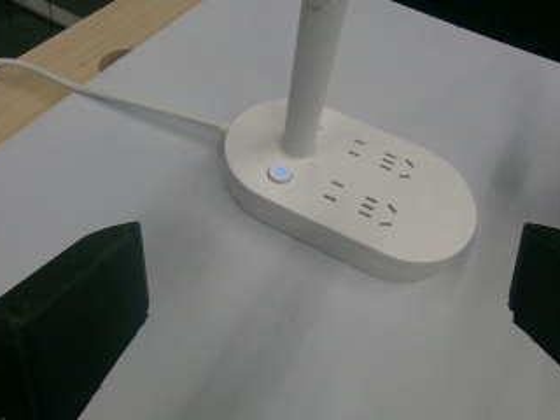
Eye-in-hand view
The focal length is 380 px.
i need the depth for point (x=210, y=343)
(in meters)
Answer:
0.220
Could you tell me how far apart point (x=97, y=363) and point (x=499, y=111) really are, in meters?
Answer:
0.391
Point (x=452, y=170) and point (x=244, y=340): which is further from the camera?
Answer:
point (x=452, y=170)
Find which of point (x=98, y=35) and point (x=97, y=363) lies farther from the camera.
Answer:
point (x=98, y=35)
